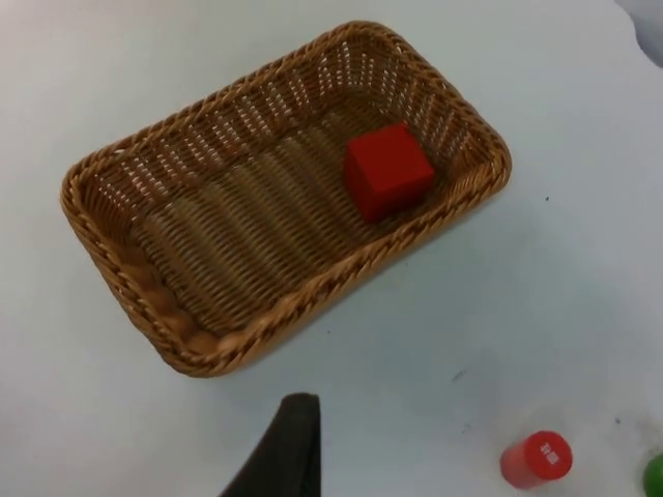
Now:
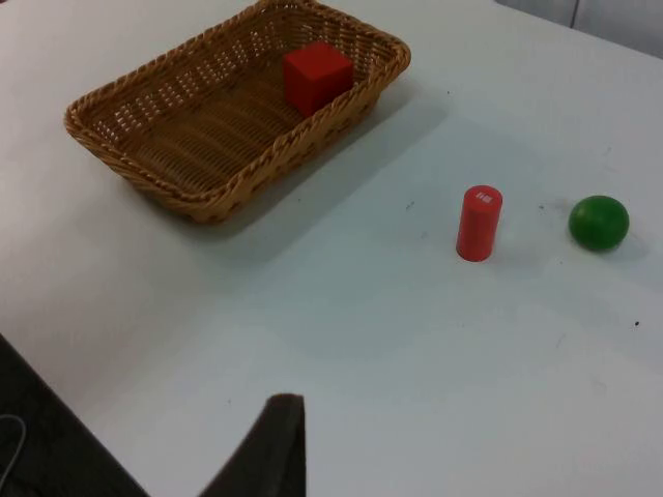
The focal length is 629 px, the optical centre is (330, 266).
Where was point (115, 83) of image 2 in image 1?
[134, 138]
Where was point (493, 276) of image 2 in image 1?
out of view
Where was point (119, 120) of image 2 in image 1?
[134, 180]
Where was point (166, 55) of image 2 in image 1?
[204, 103]
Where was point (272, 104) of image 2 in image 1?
[326, 175]
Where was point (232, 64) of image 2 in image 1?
[287, 108]
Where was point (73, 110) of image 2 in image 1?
[74, 177]
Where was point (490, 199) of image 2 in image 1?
[557, 459]
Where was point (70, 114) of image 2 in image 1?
[69, 185]
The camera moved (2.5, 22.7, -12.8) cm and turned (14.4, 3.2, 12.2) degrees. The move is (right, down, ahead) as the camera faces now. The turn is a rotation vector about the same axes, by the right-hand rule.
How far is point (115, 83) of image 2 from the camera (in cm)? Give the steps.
Same point in image 1: (134, 138)
Lens distortion: small
With the camera's turn undone = (134, 138) rotated by (-14.4, -3.2, -12.2) degrees = (91, 344)
Disparity in y = 344 - 83 = 261 px
Pixels from centre = 344 - 266 = 78 px
Depth = (focal length * move down - pixels from centre * move ahead) / disparity = (629 * 22.7 - 78 * (-12.8)) / 261 = (14278.3 - (-998.4)) / 261 = 15276.7 / 261 = 58.5 cm
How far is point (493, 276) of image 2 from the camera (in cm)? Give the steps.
Same point in image 1: out of view, so can't triangulate
Depth ≈ 50.3 cm
